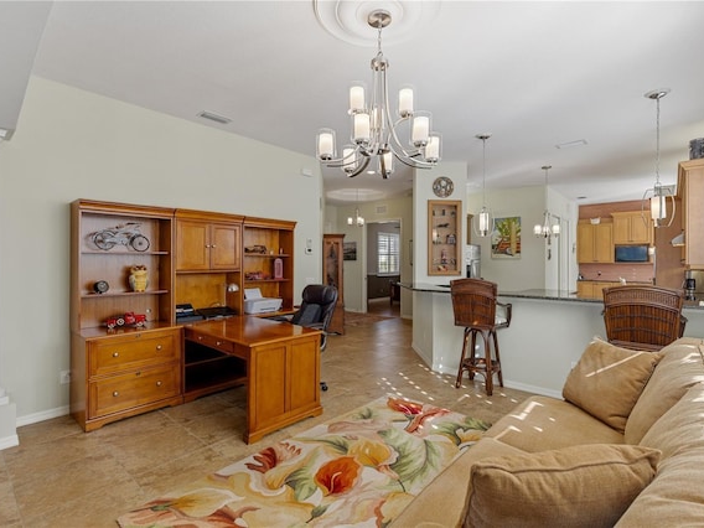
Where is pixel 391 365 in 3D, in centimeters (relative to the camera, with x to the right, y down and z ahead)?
(50, 127, 481)

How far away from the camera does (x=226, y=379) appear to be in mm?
3990

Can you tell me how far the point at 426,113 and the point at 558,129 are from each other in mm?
2834

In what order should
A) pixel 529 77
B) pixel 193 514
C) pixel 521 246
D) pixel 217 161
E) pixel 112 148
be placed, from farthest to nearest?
pixel 521 246
pixel 217 161
pixel 112 148
pixel 529 77
pixel 193 514

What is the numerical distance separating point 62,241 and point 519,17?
3936 mm

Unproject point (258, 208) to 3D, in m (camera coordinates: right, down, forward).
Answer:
(-1.19, -0.70, 4.91)

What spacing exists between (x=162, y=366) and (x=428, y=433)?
2.37 meters

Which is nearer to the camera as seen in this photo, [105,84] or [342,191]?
[105,84]

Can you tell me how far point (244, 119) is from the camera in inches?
162

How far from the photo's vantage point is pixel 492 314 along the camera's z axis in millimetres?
3610

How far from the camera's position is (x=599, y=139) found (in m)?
4.61

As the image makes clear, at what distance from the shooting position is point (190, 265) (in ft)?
12.8

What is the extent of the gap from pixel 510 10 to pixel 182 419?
3.82 meters

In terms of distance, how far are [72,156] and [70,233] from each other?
0.68 m

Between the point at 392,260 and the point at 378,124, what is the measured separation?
9380 millimetres

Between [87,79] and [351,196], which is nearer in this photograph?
[87,79]

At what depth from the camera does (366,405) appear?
349 centimetres

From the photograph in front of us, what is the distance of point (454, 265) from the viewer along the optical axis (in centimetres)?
580

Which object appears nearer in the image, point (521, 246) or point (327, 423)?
point (327, 423)

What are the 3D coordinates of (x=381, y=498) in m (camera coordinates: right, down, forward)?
(0.17, 1.33, 2.17)

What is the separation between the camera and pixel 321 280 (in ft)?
19.2

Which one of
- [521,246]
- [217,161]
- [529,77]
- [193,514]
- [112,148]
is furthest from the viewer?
[521,246]

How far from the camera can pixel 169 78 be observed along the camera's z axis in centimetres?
323
